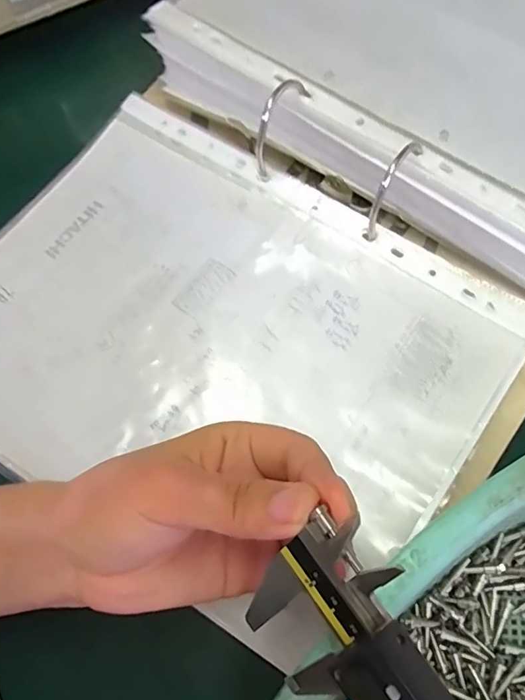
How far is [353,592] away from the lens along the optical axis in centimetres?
14.2

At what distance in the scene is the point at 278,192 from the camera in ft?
1.12

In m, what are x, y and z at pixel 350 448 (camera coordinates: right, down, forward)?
(0.049, 0.058, 0.266)

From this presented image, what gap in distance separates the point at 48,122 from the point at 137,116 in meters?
0.14

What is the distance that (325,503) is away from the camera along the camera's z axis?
0.498 ft

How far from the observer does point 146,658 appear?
27.9 centimetres

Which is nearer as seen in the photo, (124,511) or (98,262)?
(124,511)

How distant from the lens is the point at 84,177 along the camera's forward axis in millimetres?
365

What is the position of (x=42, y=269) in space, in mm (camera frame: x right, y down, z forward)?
(-129, -41, 336)

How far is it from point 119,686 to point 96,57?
463 millimetres

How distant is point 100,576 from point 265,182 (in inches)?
9.99

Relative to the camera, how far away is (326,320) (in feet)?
0.99

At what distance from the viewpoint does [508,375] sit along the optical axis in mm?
271

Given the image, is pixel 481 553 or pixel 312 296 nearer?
pixel 481 553

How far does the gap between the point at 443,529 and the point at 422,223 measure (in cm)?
20.8

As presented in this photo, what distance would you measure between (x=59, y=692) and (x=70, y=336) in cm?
19.9

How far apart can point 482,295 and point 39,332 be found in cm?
25.9

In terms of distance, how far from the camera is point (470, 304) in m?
0.29

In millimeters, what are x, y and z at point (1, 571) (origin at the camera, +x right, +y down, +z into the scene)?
(-101, 91, 199)

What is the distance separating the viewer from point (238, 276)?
1.058 feet

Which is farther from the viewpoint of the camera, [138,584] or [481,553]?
[481,553]

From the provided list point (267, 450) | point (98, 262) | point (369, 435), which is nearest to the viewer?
point (267, 450)

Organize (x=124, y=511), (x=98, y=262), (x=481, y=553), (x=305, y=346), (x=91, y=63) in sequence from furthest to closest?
(x=91, y=63) → (x=98, y=262) → (x=305, y=346) → (x=481, y=553) → (x=124, y=511)
